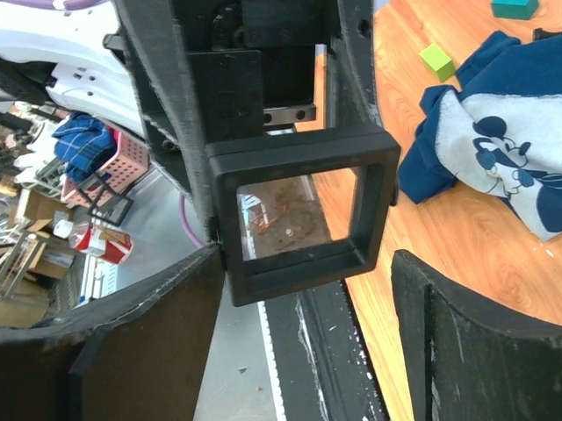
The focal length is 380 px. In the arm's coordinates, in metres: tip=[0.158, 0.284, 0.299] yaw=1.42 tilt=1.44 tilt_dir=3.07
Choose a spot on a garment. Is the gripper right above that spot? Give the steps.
Garment: pixel (531, 135)
Going straight down, the gripper lands at: (338, 274)
Offset right in the image ≈ 0.108 m
Offset up in the image ≈ 0.184 m
Image right, in the arm's axes = (cos(yaw), sin(yaw)) = (cos(1.42), sin(1.42)) = (0.150, 0.989)
Image up, in the arm's axes = (-sin(yaw), cos(yaw)) = (-0.989, 0.150)
Move = offset right · image right + offset up · image up = 0.108 · (0.150, 0.989) + 0.184 · (-0.989, 0.150) = (-0.166, 0.134) m
New position = tip + move = (0.158, 0.284) + (-0.166, 0.134) = (-0.008, 0.418) m
Distance to move = √((-0.166)² + 0.134²) = 0.213 m
Lined up (within 0.02 m)? 0.213 ≥ 0.02, so no
